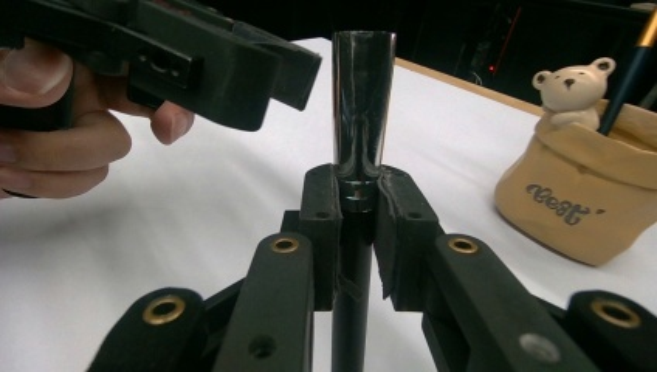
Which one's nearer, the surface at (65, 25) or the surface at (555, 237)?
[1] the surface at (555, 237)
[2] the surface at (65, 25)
[2] the surface at (65, 25)
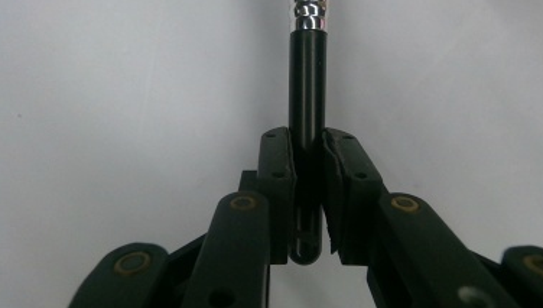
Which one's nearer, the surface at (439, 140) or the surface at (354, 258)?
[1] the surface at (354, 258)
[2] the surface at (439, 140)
[1] the surface at (354, 258)
